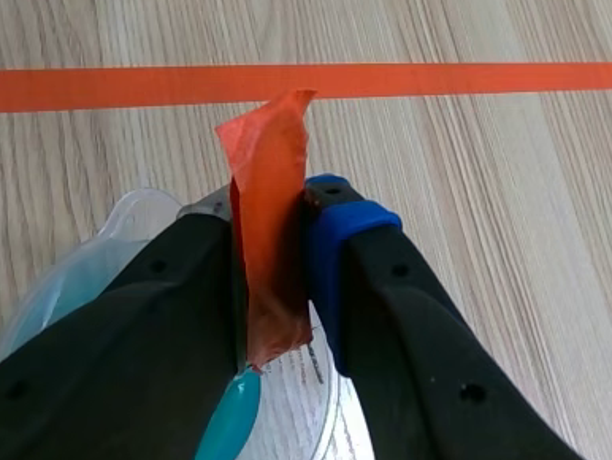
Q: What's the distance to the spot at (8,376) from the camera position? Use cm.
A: 7.0
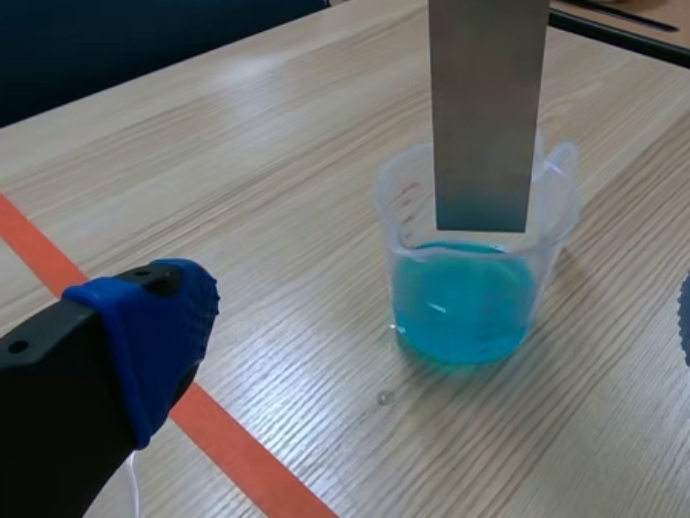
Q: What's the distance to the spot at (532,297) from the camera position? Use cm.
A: 28.0
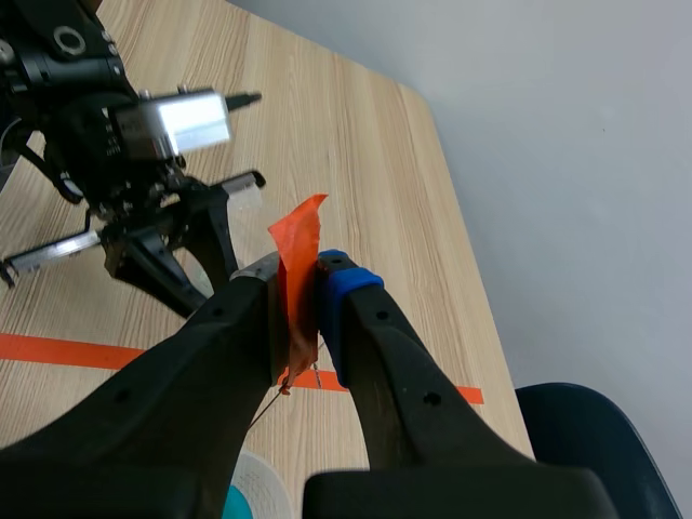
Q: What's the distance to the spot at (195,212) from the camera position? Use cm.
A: 25.6
